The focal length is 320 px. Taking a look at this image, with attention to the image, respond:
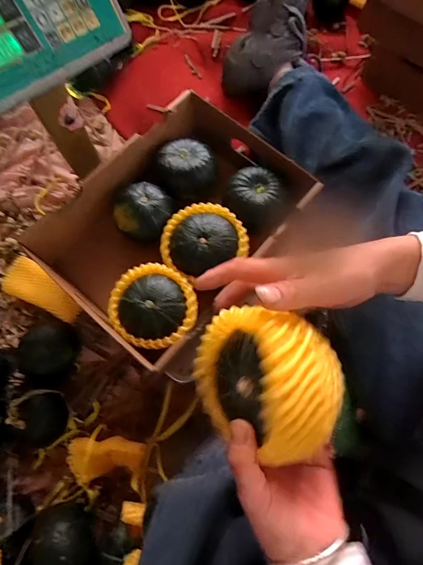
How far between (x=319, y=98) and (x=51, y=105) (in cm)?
46.1

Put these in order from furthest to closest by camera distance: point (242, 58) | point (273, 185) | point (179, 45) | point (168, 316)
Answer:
point (179, 45) > point (242, 58) > point (273, 185) > point (168, 316)

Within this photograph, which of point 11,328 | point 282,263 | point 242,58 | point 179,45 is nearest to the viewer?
point 282,263

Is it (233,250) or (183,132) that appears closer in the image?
(233,250)

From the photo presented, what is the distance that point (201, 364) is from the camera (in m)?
0.287

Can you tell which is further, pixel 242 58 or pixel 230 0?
pixel 230 0

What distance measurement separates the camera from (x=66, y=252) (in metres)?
0.460

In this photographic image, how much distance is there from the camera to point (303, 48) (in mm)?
645

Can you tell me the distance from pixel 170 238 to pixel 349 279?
0.896 ft

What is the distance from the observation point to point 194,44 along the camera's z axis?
73.6cm

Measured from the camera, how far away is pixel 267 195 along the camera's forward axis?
457mm

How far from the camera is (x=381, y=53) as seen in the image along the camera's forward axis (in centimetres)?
71.9

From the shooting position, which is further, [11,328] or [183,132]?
[11,328]

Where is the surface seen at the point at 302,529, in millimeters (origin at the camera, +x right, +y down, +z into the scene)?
(65, 176, 228)

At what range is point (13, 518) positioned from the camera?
43.8cm

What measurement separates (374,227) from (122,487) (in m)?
0.537

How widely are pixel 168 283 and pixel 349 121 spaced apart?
17.42 inches

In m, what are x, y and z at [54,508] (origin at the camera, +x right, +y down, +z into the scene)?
(-0.228, 0.327, 0.463)

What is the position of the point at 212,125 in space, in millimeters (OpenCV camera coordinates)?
(1, -252, 515)

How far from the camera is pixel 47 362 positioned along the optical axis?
52.8 centimetres

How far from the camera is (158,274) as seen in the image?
44.7 cm

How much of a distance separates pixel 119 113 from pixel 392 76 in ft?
2.043

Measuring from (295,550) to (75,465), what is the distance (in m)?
0.377
